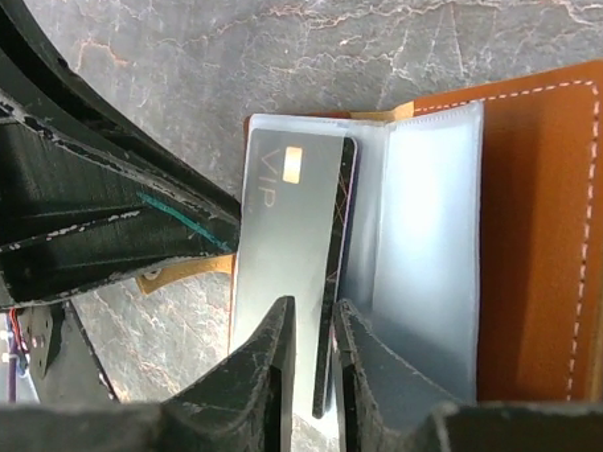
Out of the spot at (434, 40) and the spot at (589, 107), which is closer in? the spot at (589, 107)
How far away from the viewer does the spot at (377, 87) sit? about 15.7 cm
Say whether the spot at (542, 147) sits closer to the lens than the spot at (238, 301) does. yes
